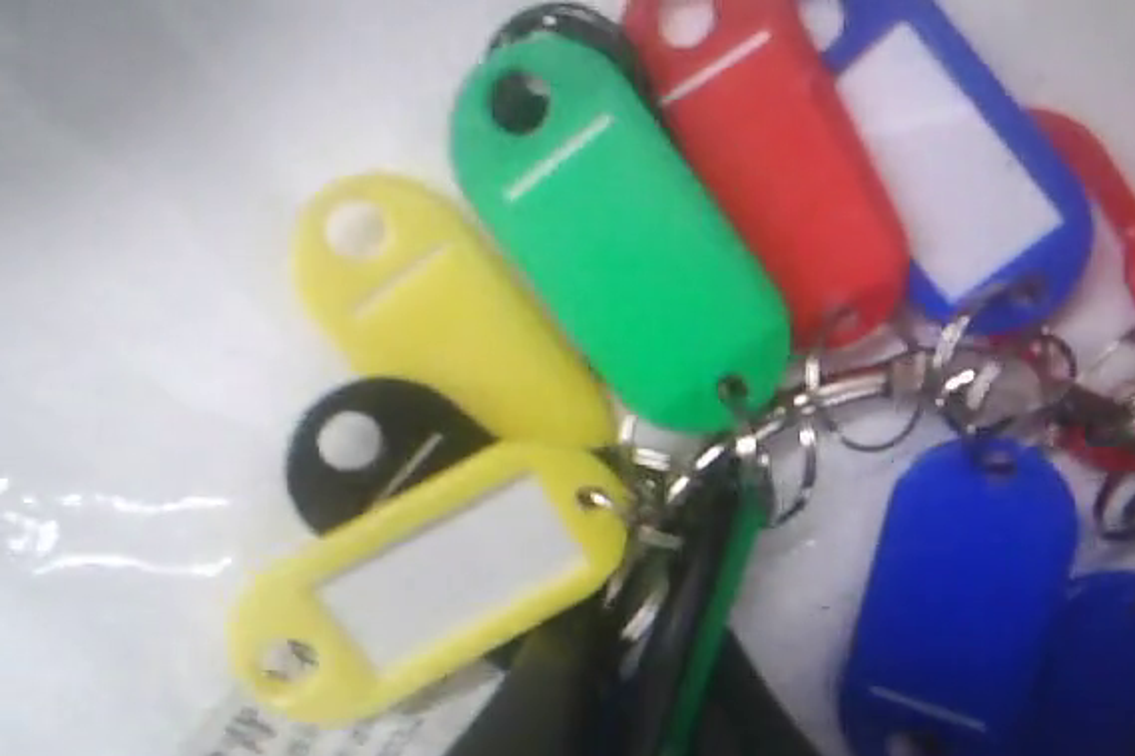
Looking through the camera, the key tags at <619, 240> is about 10.6 cm away.
The estimated width of the key tags at <619, 240> is 2.1 cm.
In real life, the key tags at <619, 240> is about 4.2 cm long.
